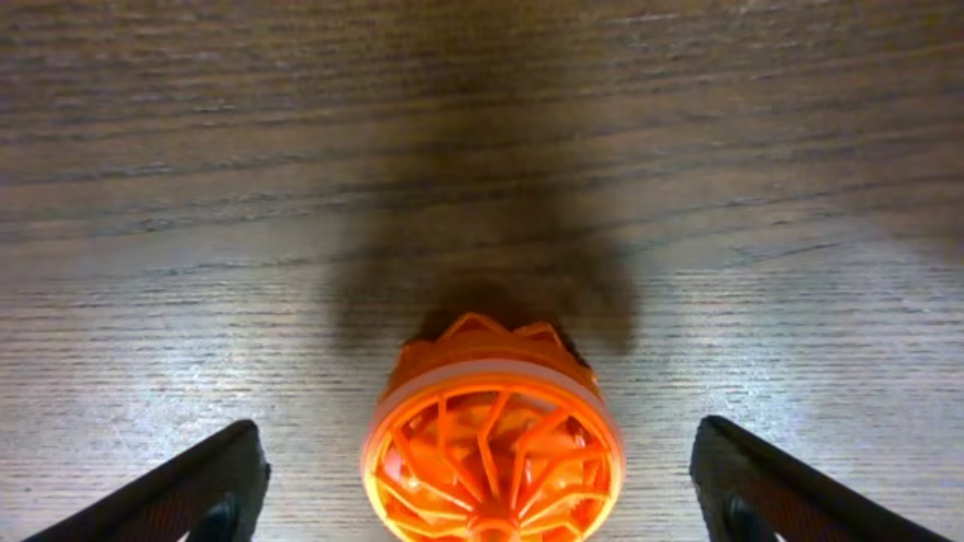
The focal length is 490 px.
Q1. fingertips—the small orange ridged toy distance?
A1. 0.8 cm

